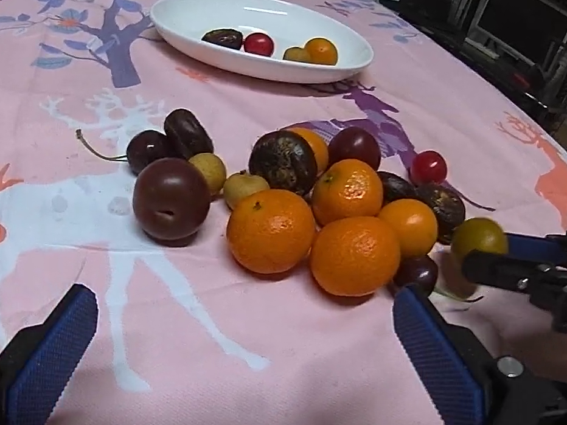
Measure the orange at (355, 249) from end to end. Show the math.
Physical size ≈ 3.8 cm
Endpoints: (355, 217), (355, 296)
Size in pixels = 296 − 217 = 79 px
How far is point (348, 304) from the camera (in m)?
0.179
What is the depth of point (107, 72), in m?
0.309
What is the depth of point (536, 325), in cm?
18.0
